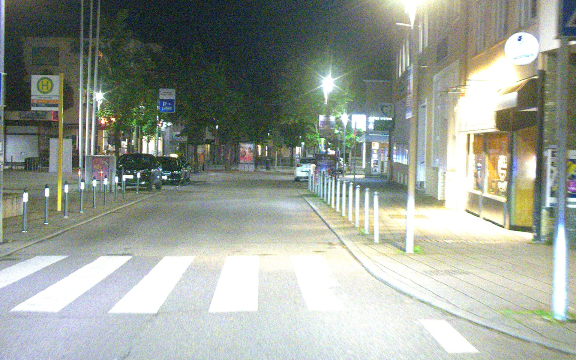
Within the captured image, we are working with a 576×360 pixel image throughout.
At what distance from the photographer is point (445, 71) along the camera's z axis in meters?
37.5

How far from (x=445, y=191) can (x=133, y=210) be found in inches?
501

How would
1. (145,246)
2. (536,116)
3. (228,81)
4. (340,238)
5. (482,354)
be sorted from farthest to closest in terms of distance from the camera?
1. (228,81)
2. (536,116)
3. (340,238)
4. (145,246)
5. (482,354)

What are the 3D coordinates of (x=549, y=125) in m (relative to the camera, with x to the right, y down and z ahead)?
(4.72, -0.91, 18.44)

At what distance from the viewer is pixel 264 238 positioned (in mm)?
19927

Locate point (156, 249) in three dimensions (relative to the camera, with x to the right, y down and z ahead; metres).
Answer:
(-2.23, 1.25, 17.67)

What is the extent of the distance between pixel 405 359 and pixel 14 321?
393 centimetres

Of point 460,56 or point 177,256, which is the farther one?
point 460,56

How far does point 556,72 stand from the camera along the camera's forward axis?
18.4 m

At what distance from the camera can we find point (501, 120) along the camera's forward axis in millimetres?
22585

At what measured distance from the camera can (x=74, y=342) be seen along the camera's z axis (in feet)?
28.3

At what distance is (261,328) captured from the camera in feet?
30.7

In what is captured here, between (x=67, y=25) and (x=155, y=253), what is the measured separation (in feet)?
214

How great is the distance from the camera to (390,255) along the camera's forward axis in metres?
16.3

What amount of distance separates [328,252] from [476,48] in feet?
42.8

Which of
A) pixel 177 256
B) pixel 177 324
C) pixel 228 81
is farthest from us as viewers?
pixel 228 81

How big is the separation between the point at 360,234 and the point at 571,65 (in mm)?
5263

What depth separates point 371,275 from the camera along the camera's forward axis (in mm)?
13954

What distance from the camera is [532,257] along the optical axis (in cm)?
1601

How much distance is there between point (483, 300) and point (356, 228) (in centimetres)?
1160

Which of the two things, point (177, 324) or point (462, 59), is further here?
point (462, 59)

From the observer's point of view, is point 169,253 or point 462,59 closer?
point 169,253

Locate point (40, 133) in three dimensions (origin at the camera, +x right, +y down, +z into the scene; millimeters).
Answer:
(-18098, -3101, 75838)
